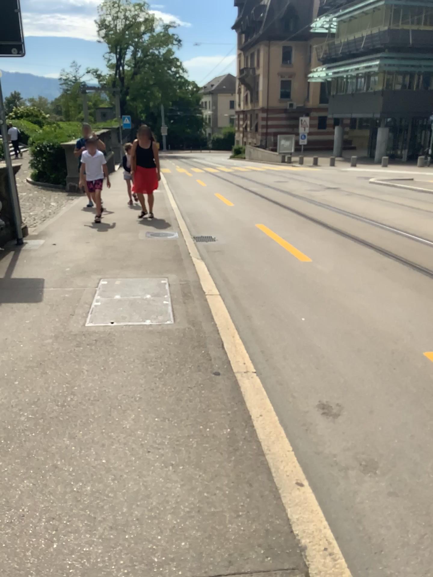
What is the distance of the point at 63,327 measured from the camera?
12.7ft

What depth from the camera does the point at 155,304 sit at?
4426 mm

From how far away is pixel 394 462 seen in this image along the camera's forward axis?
238 cm

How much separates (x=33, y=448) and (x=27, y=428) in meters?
0.19

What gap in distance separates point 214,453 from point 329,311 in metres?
2.41

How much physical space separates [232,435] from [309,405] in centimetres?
64

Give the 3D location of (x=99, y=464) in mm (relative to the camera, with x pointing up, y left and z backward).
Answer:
(-854, 545, -2219)

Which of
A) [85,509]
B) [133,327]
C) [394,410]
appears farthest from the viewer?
[133,327]

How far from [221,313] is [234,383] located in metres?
1.24

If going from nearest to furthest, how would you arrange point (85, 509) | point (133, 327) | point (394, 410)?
point (85, 509) < point (394, 410) < point (133, 327)

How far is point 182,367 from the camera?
3.20m

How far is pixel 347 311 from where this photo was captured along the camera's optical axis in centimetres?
442

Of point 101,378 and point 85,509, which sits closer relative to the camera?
point 85,509

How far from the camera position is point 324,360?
3496 mm

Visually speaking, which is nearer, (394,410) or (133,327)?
(394,410)

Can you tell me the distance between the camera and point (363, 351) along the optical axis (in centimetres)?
365

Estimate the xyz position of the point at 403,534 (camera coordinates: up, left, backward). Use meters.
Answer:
(-1.04, -0.78, -1.96)

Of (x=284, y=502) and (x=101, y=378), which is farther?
(x=101, y=378)

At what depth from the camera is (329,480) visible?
2.26 m

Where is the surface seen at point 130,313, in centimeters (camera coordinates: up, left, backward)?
(-28, 75, -420)

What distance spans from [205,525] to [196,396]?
3.27 ft

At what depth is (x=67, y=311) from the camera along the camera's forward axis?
425 centimetres

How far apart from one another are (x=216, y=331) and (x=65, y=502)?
203cm
